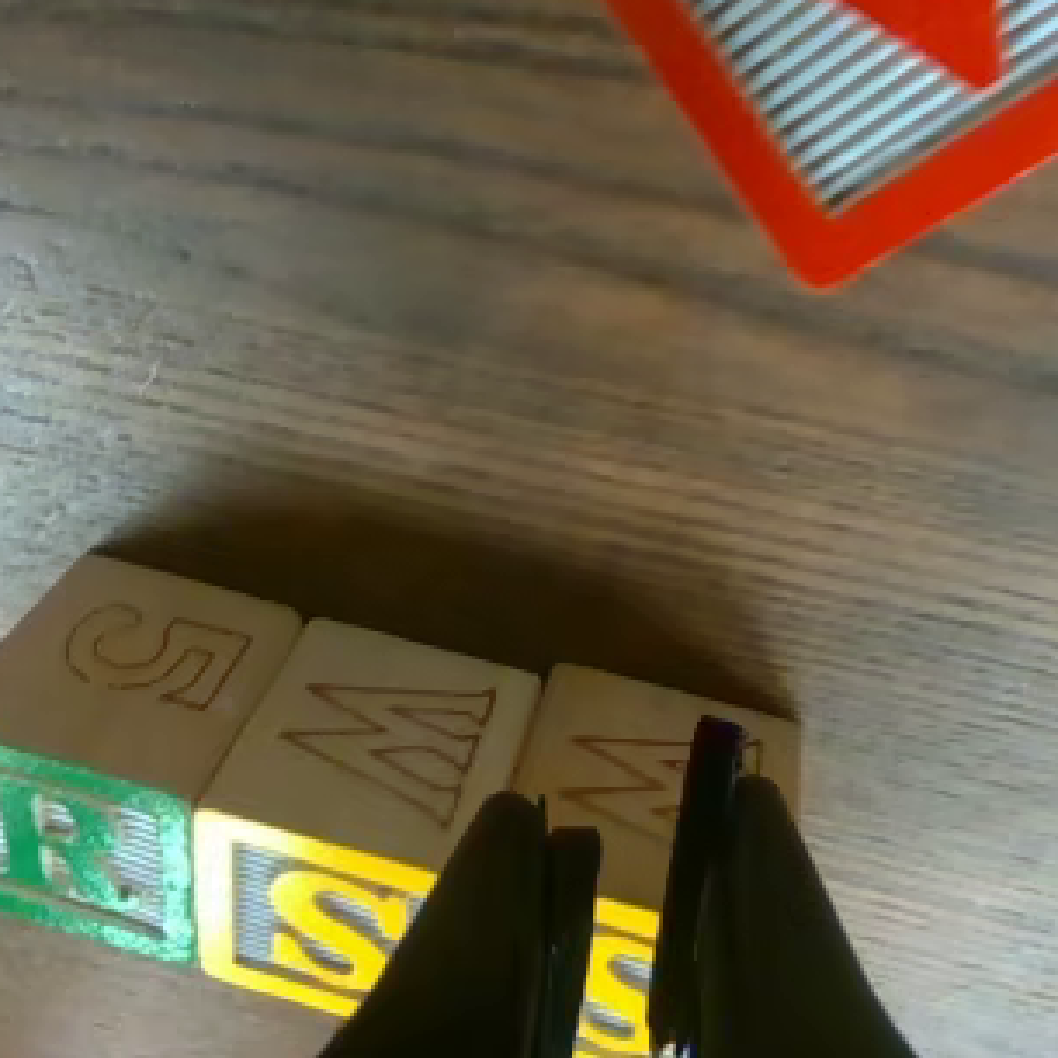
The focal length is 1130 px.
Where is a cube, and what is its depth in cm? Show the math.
Location: (84, 730)
Edges: (33, 917), (146, 571)
Size in pixels = sqrt((146 - 33)^2 + (917 - 571)^2) = 364 px
Physical size ≈ 4.1 cm
Depth = focal length * physical size / size in pixels = 1130 * 4.1 / 364 = 12.7 cm
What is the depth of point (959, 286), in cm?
10.3
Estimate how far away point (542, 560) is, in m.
0.128
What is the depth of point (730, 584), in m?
0.124
